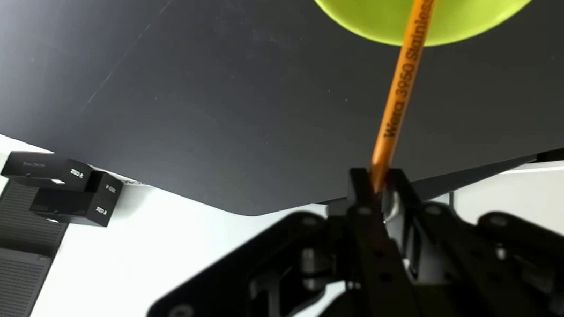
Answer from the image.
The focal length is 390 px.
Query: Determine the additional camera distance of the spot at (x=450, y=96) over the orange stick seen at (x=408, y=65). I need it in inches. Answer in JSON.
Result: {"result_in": 8.6}
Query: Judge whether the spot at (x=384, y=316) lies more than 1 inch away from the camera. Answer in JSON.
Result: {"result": true}
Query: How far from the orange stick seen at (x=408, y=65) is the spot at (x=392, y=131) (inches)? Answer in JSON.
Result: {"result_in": 1.1}
